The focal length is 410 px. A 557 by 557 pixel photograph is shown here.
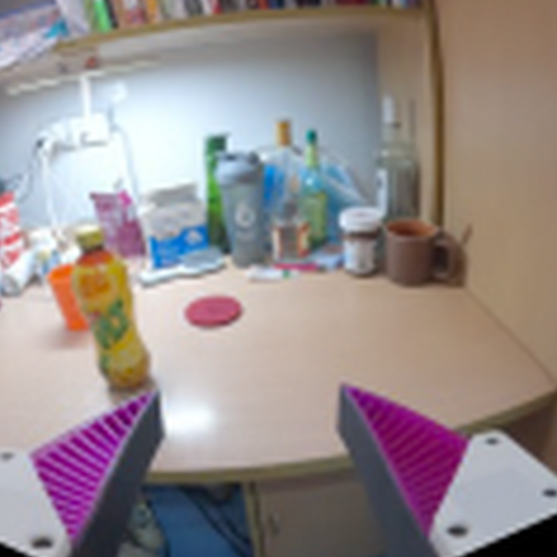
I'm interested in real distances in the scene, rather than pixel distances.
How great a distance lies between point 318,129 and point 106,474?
1.002m

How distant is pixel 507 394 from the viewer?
428 millimetres

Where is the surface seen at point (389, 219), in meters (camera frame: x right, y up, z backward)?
(0.221, 0.113, -0.793)

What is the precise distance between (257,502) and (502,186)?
0.690 meters

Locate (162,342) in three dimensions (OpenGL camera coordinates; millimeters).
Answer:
(-169, -97, -588)

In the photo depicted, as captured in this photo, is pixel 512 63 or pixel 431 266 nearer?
pixel 512 63

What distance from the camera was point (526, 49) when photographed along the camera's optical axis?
37.9cm

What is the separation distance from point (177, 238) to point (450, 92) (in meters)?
0.595

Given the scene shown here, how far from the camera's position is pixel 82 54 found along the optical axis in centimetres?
57.4

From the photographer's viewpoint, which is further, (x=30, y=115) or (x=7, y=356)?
(x=30, y=115)

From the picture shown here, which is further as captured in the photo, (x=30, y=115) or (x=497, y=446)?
(x=30, y=115)

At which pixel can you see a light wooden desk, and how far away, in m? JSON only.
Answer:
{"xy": [261, 379], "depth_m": 0.508}

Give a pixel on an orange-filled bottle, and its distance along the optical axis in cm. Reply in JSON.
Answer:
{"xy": [115, 313], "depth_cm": 45.0}

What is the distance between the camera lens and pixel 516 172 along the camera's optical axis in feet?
1.560

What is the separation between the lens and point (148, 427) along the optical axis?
0.431ft

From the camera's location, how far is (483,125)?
1.740ft

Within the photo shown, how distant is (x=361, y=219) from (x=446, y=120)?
23.7 centimetres

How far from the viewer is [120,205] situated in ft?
2.611

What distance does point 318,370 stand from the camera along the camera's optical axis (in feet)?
1.698
